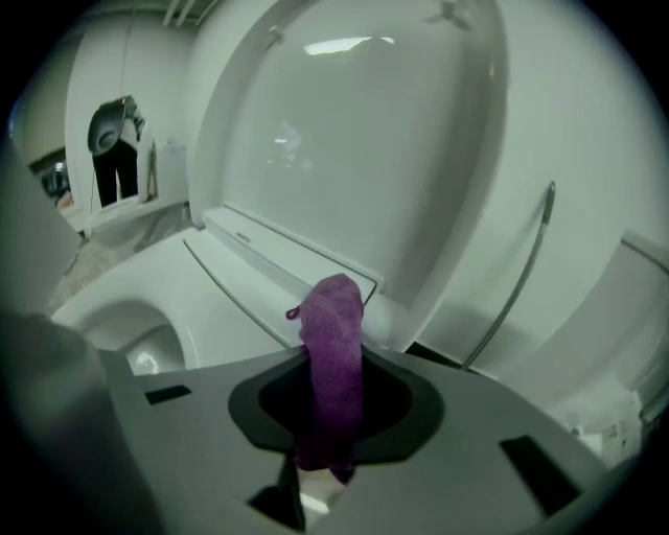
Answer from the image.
viewer distance to the spot at pixel (x=325, y=162) (cm):
15
distance from camera to the spot at pixel (x=350, y=298) (cm):
11
distance the spot at pixel (x=475, y=256) to the spot at pixel (x=353, y=183) (cm):
42
d(the spot at pixel (x=325, y=162), the spot at pixel (x=381, y=252)) (cm):
11
distance the spot at pixel (x=374, y=150) to the spot at pixel (x=332, y=125) (cm):
6
